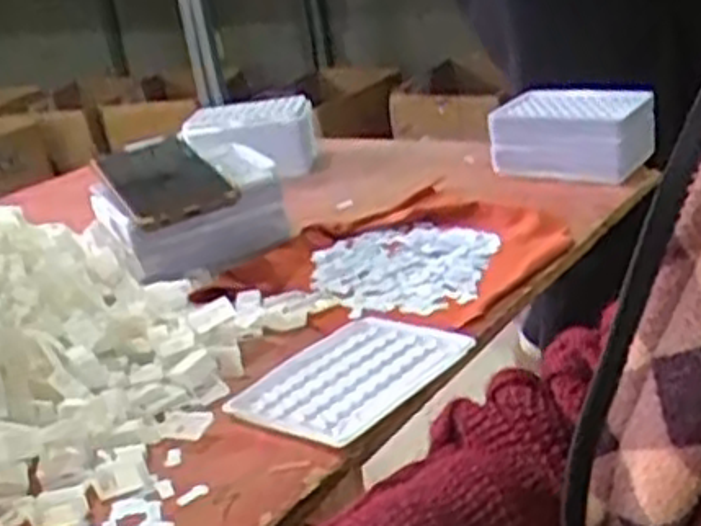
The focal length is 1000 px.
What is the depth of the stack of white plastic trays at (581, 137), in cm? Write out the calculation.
Opposite edges: (489, 137), (655, 137)
Actual span ≈ 15.5 cm
Span in the image = 655 − 489 = 166 px
Depth = focal length × actual span / span in the image = 1000 × 15.5 / 166 = 93.4 cm
